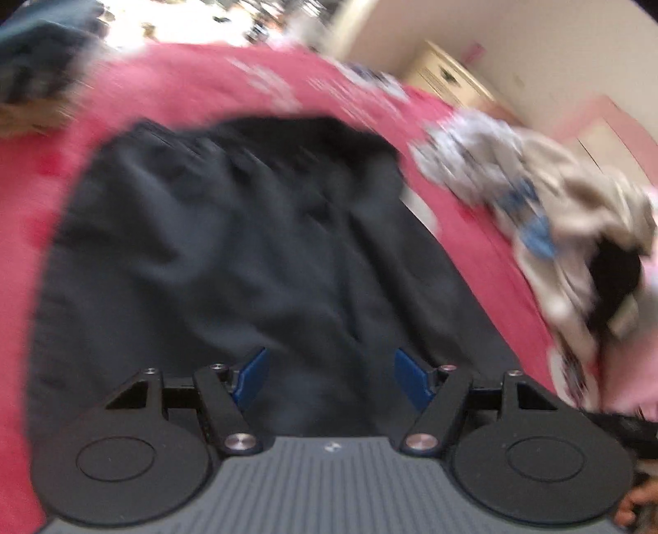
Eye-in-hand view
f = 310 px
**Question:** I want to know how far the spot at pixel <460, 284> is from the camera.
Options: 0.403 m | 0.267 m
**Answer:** 0.403 m

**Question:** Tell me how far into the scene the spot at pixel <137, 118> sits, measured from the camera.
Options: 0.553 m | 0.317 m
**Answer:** 0.317 m

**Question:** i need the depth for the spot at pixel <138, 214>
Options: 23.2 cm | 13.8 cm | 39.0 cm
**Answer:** 23.2 cm

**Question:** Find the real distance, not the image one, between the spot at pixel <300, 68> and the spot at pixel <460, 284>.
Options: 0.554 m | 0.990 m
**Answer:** 0.554 m

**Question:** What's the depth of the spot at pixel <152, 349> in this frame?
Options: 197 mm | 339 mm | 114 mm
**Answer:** 197 mm

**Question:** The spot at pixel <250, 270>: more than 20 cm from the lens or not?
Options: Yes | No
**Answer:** Yes

